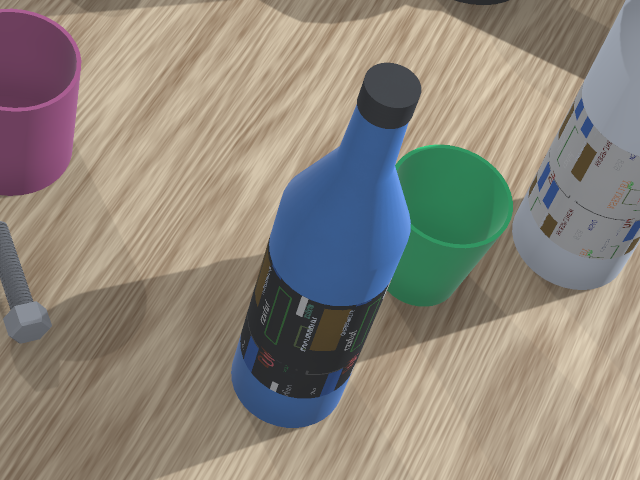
Tell me the distance from the camera to the bottle at pixel (328,262).
About 84.1 cm.
Tell me the distance from the camera to the bolt at pixel (17,292).
About 98.9 cm.
Tell me the distance from the camera to the cup at pixel (448,213).
About 107.5 cm.
